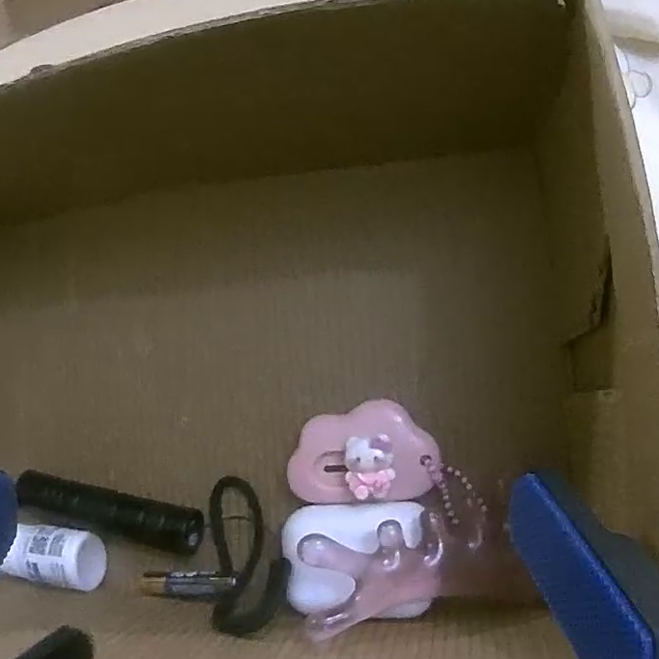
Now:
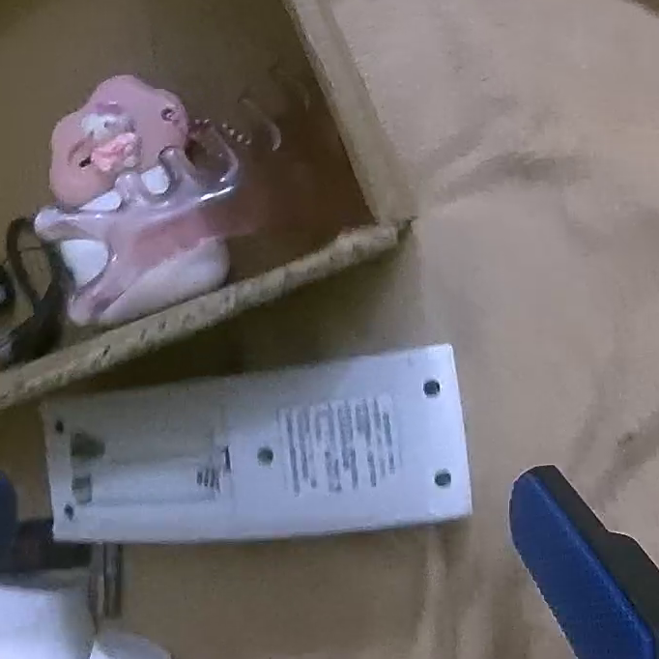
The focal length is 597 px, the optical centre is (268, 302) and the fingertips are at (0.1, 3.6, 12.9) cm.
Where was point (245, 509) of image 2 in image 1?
out of view
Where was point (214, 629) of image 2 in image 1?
out of view
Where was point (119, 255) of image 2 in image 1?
[361, 595]
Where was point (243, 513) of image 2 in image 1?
out of view
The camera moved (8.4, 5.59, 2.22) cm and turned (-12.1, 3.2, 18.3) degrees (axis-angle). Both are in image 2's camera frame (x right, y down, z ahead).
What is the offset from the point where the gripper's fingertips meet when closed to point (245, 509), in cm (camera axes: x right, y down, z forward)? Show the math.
Same point in image 1: out of view, so can't triangulate
Estimated depth ≈ 15.0 cm
Right of the camera ≈ -0.6 cm
Down from the camera ≈ 5.4 cm
Offset = (right, down, depth) − fingertips = (-0.6, 5.4, 15.0) − (0.1, 3.6, 12.9) = (-0.7, 1.8, 2.1) cm
Between the fingers? no
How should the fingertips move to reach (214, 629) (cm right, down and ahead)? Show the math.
Same point in image 1: out of view, so can't triangulate
Estimated depth ≈ 17.2 cm
Right of the camera ≈ -1.8 cm
Down from the camera ≈ 10.6 cm
Offset = (right, down, depth) − fingertips = (-1.8, 10.6, 17.2) − (0.1, 3.6, 12.9) = (-1.9, 7.0, 4.3) cm
Between the fingers? no
